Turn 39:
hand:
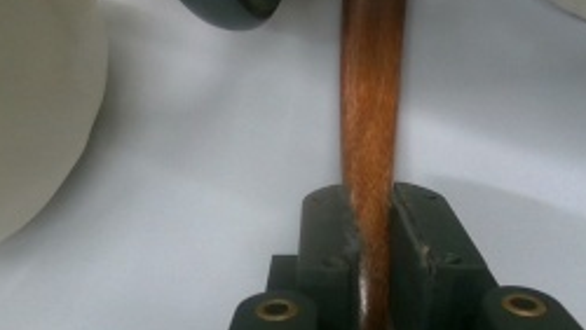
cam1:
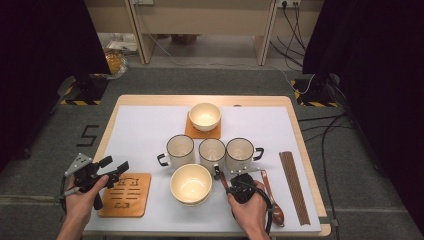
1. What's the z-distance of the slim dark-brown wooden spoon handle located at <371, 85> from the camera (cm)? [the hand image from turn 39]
I'd estimate 11.9 cm.
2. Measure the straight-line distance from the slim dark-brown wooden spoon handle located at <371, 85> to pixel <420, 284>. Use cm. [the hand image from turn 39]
They're about 5.9 cm apart.
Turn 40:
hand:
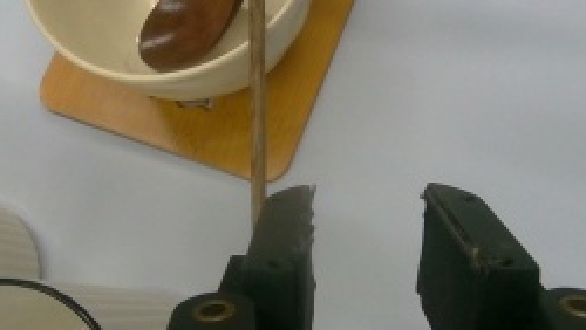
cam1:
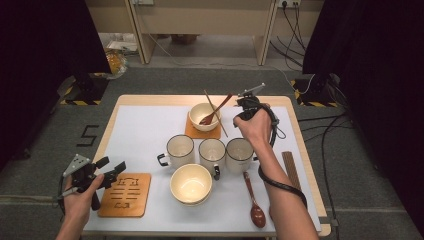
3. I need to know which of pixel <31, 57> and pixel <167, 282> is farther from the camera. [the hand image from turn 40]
Pixel <31, 57> is further away.
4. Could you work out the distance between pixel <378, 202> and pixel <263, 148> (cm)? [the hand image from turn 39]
I'd say 4.2 cm.
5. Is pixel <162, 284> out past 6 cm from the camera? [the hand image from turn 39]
Yes.
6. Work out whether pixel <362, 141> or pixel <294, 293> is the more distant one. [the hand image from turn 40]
Pixel <362, 141> is the more distant one.
